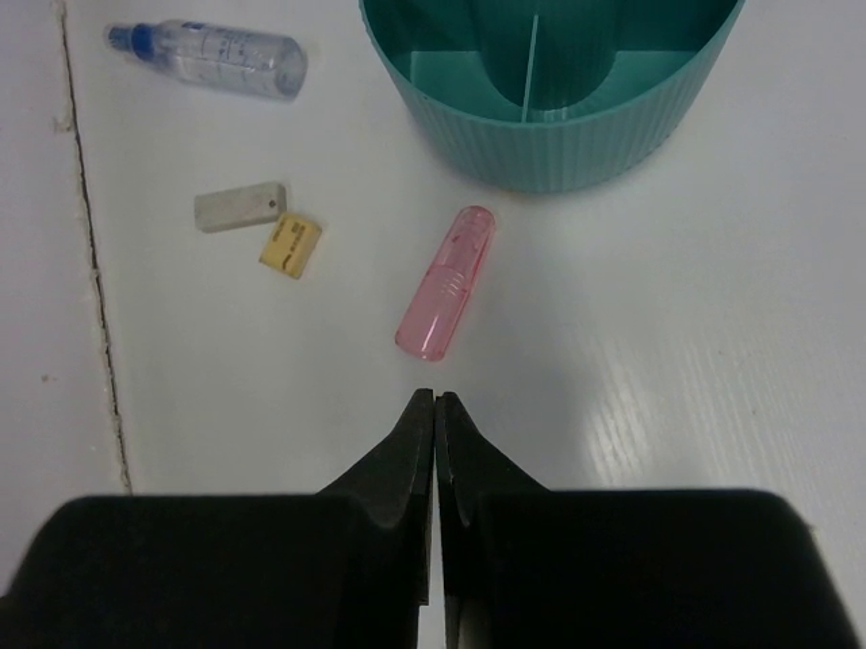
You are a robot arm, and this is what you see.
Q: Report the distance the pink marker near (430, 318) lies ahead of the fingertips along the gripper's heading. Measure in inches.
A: About 4.1 inches along the axis.
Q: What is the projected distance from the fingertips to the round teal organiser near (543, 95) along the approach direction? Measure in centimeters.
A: Estimated 16.2 centimeters.
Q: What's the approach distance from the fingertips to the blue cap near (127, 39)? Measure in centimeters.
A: 26.8 centimeters along the approach axis.
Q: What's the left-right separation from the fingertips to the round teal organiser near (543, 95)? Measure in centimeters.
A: 5.1 centimeters right, approximately.
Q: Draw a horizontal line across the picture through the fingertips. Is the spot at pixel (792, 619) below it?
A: Yes.
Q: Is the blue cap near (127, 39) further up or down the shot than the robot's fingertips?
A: In the shot, the blue cap near (127, 39) appears further up.
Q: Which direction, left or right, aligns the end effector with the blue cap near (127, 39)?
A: The blue cap near (127, 39)? left.
